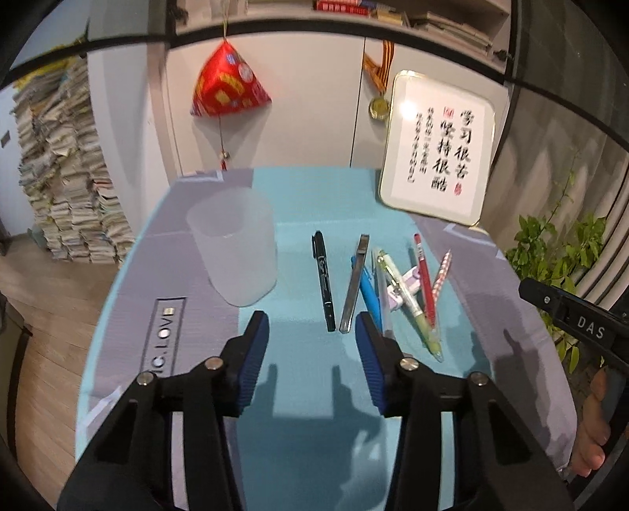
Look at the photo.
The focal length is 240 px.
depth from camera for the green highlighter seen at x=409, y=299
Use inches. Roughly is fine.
9 inches
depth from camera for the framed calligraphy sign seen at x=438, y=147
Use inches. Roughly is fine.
13 inches
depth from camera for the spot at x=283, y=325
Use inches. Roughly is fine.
9 inches
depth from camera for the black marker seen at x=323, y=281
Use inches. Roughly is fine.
10 inches
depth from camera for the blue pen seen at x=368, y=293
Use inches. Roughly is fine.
10 inches
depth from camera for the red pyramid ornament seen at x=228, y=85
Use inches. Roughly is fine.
15 inches
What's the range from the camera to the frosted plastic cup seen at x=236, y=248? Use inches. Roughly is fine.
7 inches
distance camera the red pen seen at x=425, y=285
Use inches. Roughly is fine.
9 inches
